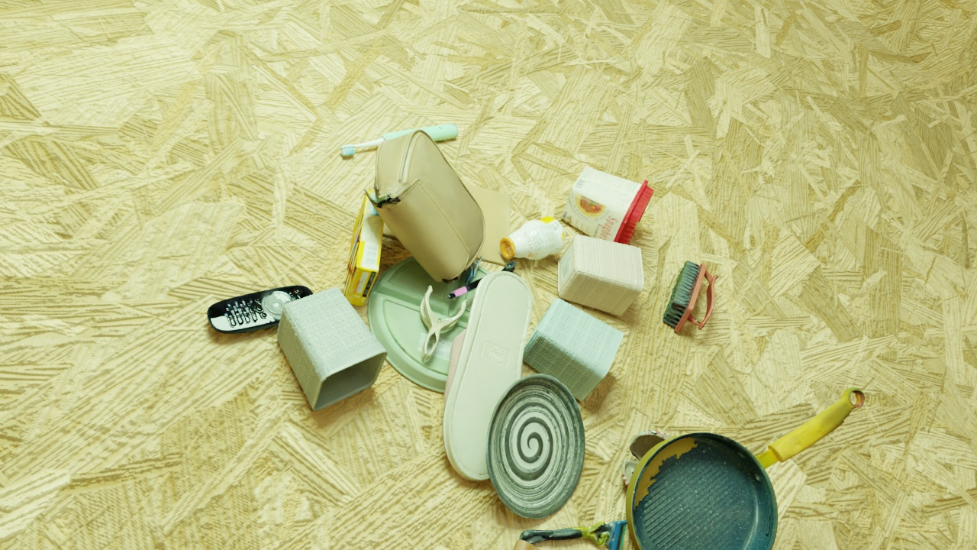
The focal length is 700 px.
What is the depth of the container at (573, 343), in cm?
100.0
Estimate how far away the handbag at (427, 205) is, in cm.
96.6
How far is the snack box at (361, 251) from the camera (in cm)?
96.7
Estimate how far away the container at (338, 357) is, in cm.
86.1
